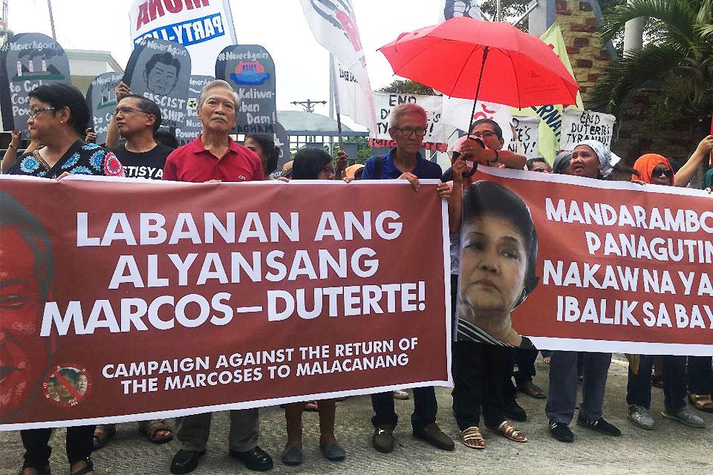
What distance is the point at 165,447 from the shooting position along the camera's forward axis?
3387 mm

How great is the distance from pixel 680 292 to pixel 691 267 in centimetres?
17

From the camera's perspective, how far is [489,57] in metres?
3.92

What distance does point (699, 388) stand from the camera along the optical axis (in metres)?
4.37

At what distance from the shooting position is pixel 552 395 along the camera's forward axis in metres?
3.75

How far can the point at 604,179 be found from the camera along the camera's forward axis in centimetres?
387

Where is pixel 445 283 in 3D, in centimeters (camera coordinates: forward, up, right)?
(339, -25, 48)

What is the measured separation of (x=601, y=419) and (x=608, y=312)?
0.72m

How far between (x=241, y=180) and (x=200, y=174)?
0.21m

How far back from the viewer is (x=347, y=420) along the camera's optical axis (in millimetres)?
3938

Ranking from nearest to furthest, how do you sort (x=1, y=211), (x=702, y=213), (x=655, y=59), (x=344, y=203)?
(x=1, y=211)
(x=344, y=203)
(x=702, y=213)
(x=655, y=59)

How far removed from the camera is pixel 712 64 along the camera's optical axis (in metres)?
8.70

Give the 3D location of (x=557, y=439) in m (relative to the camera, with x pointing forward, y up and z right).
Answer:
(3.68, -1.20, 1.19)

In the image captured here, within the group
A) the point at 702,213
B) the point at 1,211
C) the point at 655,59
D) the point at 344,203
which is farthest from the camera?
the point at 655,59

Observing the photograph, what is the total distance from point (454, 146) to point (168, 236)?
65.6 inches

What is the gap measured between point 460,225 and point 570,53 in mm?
8296

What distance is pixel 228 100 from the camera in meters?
3.26

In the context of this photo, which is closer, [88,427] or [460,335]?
[88,427]

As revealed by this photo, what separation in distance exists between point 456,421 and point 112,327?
2.18m

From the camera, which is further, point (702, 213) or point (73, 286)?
point (702, 213)

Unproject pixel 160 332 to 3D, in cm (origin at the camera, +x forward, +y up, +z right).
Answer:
(285, -43, -90)

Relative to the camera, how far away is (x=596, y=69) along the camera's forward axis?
10.6 m

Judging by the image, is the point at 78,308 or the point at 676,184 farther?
the point at 676,184
